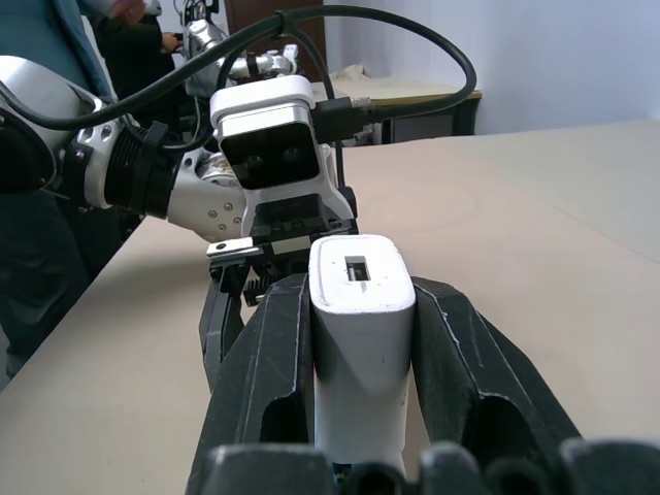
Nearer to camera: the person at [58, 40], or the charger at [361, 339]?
the charger
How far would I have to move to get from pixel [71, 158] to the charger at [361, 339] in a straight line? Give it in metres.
0.246 metres
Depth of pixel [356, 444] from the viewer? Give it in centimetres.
9.7 centimetres
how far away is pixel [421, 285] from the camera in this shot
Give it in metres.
0.089 metres
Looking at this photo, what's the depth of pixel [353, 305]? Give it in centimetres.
8.1 centimetres
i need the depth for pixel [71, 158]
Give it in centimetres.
25.3 centimetres
